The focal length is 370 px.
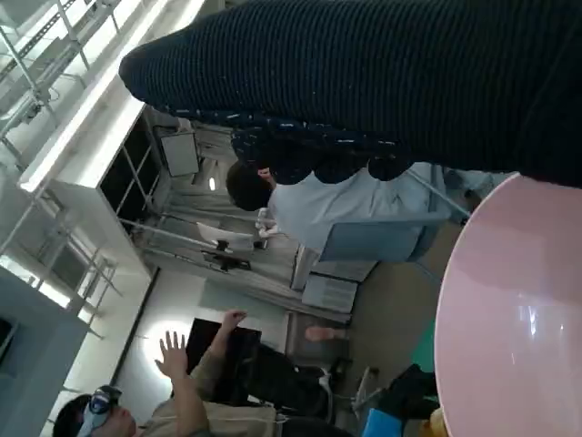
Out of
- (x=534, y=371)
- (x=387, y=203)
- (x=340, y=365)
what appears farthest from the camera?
(x=340, y=365)

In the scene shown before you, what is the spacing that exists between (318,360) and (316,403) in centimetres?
136.6

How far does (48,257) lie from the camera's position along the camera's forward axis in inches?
116.09

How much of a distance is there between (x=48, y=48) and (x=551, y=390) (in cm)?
343.0

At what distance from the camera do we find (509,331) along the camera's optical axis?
0.929 feet

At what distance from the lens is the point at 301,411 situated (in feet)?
8.087

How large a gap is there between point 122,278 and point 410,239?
375.1cm

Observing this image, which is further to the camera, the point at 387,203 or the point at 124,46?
the point at 124,46

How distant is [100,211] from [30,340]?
3.581 feet

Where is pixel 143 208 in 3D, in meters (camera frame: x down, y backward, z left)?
(-0.113, -4.516, 1.814)

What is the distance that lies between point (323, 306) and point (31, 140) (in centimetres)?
293.1

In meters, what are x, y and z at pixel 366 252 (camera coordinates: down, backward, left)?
(0.136, -1.405, -0.292)

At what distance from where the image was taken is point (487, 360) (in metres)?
0.278

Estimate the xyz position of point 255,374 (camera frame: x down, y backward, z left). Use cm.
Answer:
(107.7, -249.9, 23.8)

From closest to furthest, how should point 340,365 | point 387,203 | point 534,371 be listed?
point 534,371 < point 387,203 < point 340,365

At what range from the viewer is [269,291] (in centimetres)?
410.6

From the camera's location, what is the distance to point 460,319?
0.294m

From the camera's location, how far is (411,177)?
52.79 inches

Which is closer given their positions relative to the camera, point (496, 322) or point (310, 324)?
point (496, 322)

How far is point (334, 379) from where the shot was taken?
3629 mm

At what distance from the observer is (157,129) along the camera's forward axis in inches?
174.40

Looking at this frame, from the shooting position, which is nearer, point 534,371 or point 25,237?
point 534,371

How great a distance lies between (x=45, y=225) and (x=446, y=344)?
331.8 centimetres
